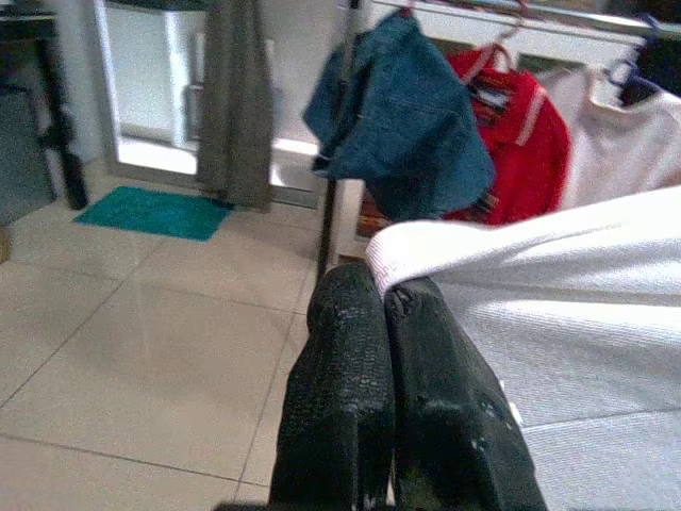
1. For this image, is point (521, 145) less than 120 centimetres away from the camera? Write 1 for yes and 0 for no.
1
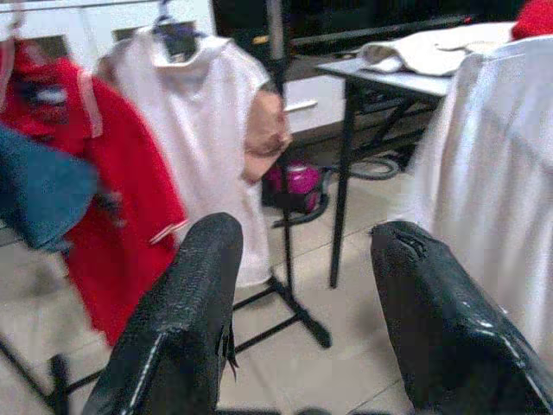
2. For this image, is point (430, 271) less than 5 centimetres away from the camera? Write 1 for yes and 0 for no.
0
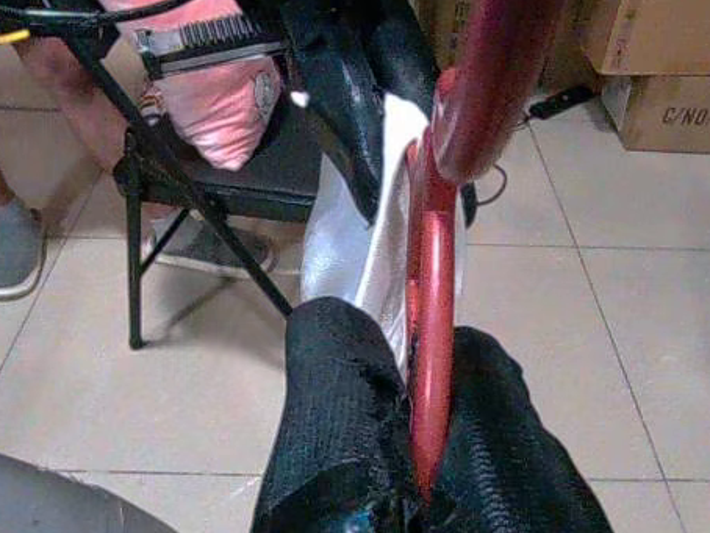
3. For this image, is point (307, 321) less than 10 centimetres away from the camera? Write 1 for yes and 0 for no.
1
